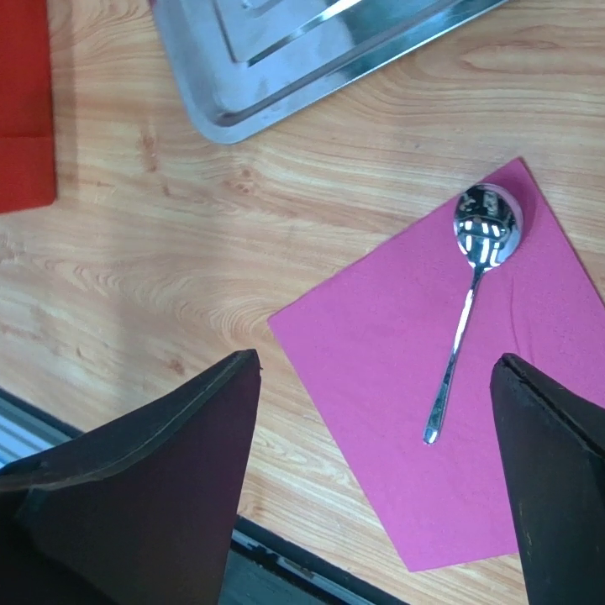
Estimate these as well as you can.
Does the end effector need a leftward or rightward shift to align with the spoon?
[A] right [B] left
A
Tool tip moves 20 centimeters along its heading. Still short of the napkin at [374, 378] afterwards?
[A] Yes [B] No
B
How far away along the pointing direction is the spoon from the gripper fingertips?
[A] 7 centimeters [B] 11 centimeters [C] 5 centimeters
B
